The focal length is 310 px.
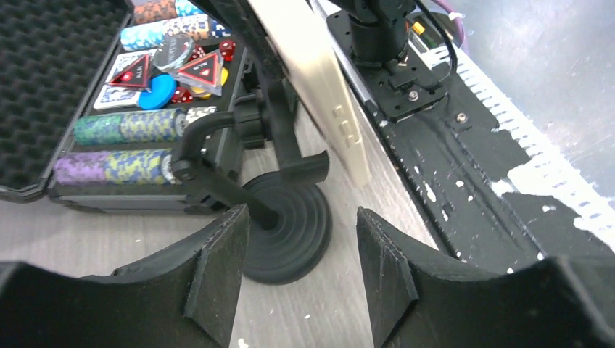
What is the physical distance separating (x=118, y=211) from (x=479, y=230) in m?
0.379

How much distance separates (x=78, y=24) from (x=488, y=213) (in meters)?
0.577

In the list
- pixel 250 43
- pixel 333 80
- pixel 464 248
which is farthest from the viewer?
pixel 464 248

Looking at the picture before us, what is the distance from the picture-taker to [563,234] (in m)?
0.254

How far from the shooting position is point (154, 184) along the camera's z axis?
31.6 cm

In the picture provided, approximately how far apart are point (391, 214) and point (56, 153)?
0.389 metres

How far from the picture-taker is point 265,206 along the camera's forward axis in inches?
11.33

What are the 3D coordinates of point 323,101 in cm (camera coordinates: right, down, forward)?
(0.5, -2.3, 10.0)

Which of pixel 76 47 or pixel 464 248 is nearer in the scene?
pixel 464 248

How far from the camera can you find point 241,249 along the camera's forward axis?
12.9 cm

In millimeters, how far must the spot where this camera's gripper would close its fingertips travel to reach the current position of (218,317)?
64

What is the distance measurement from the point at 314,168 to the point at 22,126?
417mm

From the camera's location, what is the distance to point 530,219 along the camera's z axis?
265 millimetres

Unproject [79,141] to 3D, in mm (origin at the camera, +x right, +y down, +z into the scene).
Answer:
(-267, -39, 363)

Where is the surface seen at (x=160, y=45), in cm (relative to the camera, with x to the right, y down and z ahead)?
(-19.1, -16.9, 40.5)

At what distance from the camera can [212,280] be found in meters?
0.090

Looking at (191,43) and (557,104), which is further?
(191,43)

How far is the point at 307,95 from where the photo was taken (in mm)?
96

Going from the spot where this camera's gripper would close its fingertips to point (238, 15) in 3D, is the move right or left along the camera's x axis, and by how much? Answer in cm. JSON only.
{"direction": "left", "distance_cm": 2.1}

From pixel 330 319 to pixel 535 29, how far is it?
38.6 centimetres

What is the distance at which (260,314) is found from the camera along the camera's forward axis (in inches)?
11.20

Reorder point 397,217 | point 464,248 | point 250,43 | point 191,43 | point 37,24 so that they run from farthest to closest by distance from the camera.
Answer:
1. point 37,24
2. point 191,43
3. point 397,217
4. point 464,248
5. point 250,43

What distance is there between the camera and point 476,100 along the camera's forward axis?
32.8 cm

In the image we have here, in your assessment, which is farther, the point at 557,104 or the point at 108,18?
the point at 108,18

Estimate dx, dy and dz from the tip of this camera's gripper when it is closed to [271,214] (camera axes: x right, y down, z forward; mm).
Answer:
(-31, 19, 148)

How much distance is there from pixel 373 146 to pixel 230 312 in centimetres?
25.8

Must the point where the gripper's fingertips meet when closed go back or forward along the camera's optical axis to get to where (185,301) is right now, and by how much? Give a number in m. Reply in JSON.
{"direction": "back", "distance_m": 0.079}
